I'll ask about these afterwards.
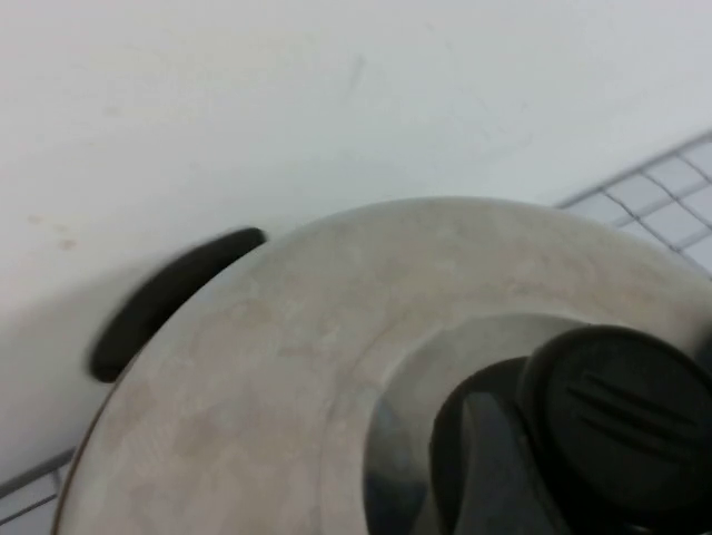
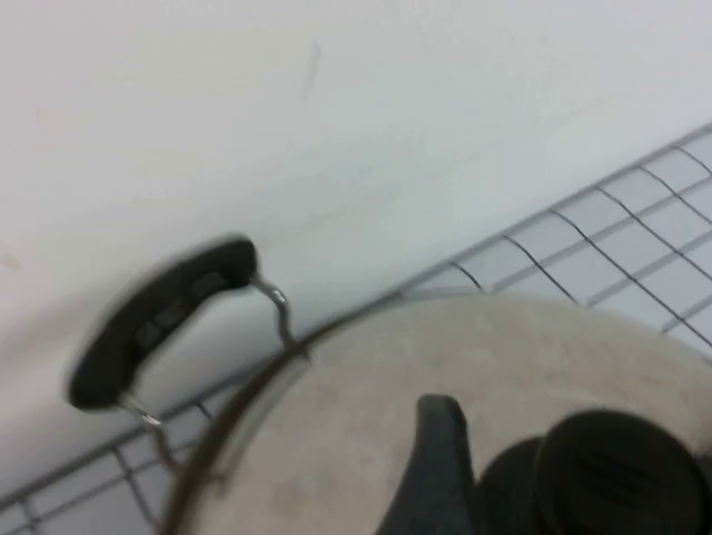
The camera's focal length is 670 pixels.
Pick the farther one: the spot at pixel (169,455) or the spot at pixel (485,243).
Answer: The spot at pixel (485,243).
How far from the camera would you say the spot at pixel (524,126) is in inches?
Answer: About 17.7 in.
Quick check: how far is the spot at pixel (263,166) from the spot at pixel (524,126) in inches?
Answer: About 8.1 in.
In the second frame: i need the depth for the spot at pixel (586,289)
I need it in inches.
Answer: About 20.9 in.
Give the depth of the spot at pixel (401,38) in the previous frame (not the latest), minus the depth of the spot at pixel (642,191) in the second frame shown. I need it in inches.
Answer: -11.3 in.
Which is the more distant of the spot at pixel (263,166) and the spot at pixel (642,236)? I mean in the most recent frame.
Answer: The spot at pixel (642,236).
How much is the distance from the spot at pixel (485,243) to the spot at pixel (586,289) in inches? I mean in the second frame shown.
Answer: About 3.4 in.
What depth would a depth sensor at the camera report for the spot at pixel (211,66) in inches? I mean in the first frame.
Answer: About 10.9 in.
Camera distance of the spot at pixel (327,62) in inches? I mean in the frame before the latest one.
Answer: About 12.3 in.
